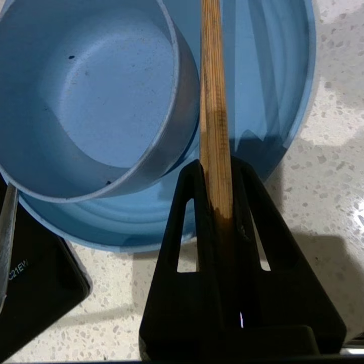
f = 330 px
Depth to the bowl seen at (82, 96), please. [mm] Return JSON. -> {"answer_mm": 221}
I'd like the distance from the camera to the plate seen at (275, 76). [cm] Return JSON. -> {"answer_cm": 17.3}
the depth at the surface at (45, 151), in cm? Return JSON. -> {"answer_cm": 20.7}
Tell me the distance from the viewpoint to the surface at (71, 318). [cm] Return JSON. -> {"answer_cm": 22.2}
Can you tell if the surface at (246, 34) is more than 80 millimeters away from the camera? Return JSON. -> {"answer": true}
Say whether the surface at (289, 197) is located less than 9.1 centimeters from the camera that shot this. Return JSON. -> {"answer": false}
